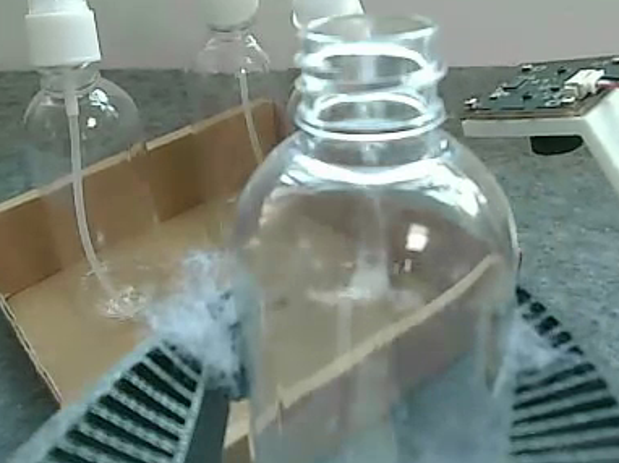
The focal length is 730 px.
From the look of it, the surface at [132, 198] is 27.5 centimetres from the camera.
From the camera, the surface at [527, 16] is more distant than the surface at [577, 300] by 13.9 centimetres.
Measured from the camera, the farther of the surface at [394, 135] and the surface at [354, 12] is the surface at [354, 12].
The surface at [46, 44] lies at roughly 23.0 centimetres from the camera.
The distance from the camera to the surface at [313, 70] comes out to 10.4 centimetres.
